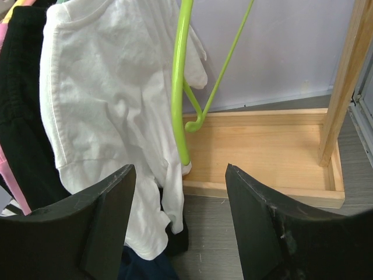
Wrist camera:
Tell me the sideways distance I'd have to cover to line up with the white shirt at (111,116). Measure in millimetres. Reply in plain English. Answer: Taken left-right from the claw, the white shirt at (111,116) is located 86 mm to the left.
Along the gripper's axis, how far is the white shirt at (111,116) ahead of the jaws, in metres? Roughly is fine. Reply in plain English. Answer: Counting only the direction the gripper points, the white shirt at (111,116) is ahead of the jaw tips by 0.12 m.
